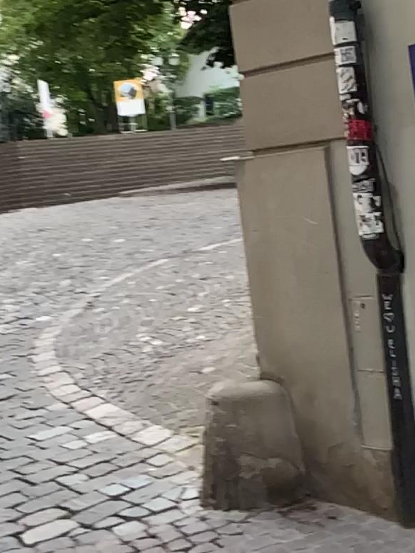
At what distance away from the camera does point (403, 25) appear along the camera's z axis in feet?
13.0

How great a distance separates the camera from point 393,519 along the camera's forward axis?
4250mm

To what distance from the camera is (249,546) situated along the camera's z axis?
417 centimetres

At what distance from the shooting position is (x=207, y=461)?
4.62 meters

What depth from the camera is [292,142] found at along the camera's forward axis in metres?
4.43

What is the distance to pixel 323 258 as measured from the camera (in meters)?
4.38

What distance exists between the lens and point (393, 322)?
4.18 m
